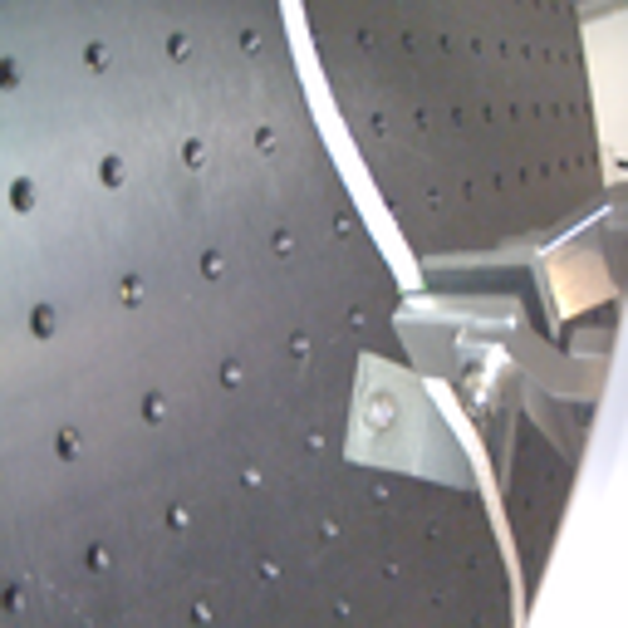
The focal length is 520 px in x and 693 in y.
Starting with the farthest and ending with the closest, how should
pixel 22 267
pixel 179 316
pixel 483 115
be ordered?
1. pixel 483 115
2. pixel 179 316
3. pixel 22 267

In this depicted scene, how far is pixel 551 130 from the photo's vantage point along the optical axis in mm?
268

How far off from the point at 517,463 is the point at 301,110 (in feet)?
0.559

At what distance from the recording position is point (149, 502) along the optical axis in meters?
0.135

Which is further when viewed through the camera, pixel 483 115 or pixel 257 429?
pixel 483 115

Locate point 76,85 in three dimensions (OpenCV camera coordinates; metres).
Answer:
(-0.062, -0.045, 0.123)

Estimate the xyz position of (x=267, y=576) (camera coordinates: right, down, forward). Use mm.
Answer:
(-14, 63, 157)

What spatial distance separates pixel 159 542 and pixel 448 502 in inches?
4.97

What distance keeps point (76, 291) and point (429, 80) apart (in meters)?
0.152

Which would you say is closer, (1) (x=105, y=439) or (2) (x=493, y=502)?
(1) (x=105, y=439)

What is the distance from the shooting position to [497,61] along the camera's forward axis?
236mm

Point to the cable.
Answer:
[345, 159]

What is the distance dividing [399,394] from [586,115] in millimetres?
222

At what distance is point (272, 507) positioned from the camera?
158 millimetres

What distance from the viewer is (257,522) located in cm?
15.5

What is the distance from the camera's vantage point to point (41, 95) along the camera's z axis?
0.118 m

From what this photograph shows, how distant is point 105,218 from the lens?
0.129 metres

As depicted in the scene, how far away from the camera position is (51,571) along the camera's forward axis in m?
0.118
